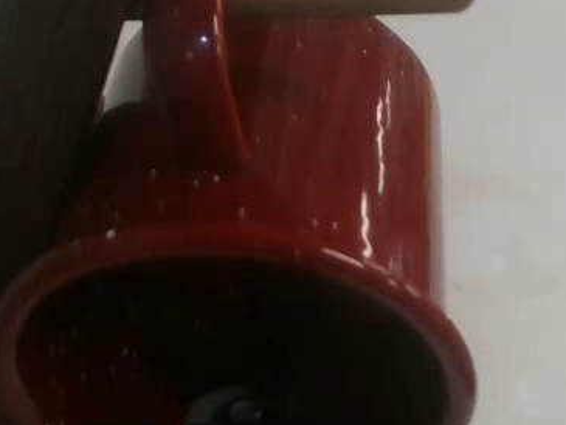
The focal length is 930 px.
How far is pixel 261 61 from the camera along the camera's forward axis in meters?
0.196

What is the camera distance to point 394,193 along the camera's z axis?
189mm

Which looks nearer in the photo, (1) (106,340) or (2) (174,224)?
(2) (174,224)

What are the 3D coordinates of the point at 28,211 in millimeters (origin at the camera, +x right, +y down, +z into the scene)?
(-56, 0, 214)

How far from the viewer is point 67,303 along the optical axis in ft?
0.730

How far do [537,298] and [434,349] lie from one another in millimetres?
186

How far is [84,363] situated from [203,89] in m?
0.087

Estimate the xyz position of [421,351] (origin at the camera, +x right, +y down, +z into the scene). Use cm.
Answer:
(2.9, 3.0, 20.0)

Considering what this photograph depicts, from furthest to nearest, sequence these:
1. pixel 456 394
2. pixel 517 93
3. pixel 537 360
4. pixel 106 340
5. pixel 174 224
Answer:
pixel 517 93
pixel 537 360
pixel 106 340
pixel 456 394
pixel 174 224

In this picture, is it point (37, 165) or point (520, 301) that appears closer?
point (37, 165)

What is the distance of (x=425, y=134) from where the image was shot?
0.215 m

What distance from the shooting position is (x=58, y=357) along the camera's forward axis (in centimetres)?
21.7

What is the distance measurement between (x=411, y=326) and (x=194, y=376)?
0.077m

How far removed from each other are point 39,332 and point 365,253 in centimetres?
7.7

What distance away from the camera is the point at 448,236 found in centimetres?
36.0

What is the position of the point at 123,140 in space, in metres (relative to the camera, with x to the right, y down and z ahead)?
(-0.032, -0.015, 0.191)

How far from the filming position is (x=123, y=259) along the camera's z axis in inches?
6.57

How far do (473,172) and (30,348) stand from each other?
0.748 feet

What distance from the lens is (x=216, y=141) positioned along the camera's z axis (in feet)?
0.566

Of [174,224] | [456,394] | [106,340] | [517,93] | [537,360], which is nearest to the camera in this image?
[174,224]

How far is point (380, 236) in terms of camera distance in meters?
0.177

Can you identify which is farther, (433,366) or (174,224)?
(433,366)

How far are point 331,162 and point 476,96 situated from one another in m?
0.244
